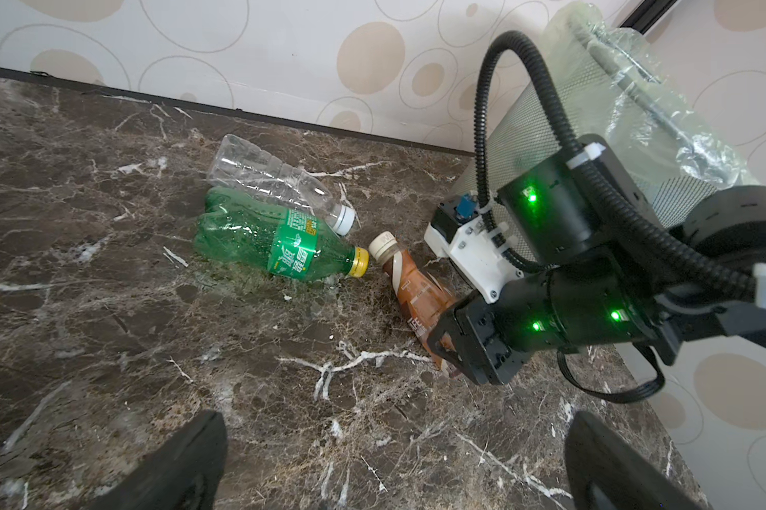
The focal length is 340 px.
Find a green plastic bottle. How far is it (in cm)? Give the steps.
Pixel: (263, 235)
Opposite edges: (199, 218), (368, 260)
Size in the image = √((368 - 199)² + (260 - 218)²) = 174 px
Real size ≈ 15.7 cm
Depth = focal length × real size / size in the image = 340 × 15.7 / 174 = 30.7 cm
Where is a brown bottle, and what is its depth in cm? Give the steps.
Pixel: (423, 297)
Opposite edges: (400, 308), (438, 283)
Size in the image = √((438 - 400)² + (308 - 283)²) = 45 px
Real size ≈ 5.0 cm
Depth = focal length × real size / size in the image = 340 × 5.0 / 45 = 37.8 cm
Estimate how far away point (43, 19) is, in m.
0.331
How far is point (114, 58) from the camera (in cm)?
37.8
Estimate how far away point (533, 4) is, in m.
0.523
